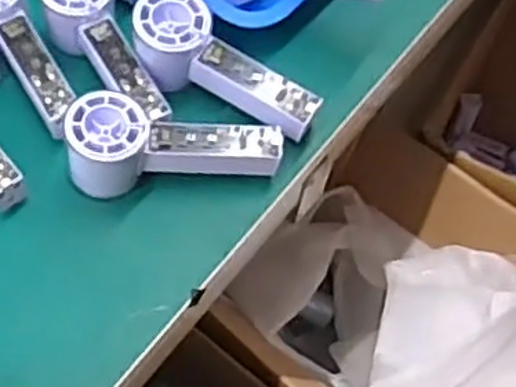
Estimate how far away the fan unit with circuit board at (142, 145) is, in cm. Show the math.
Endpoints: (68, 160), (281, 131)
Actual span ≈ 15.5 cm
Span in the image = √((281 − 68)² + (160 − 131)²) = 215 px
Focal length ≈ 800 px
Depth = focal length × actual span ÷ span in the image = 800 × 15.5 ÷ 215 = 57.7 cm
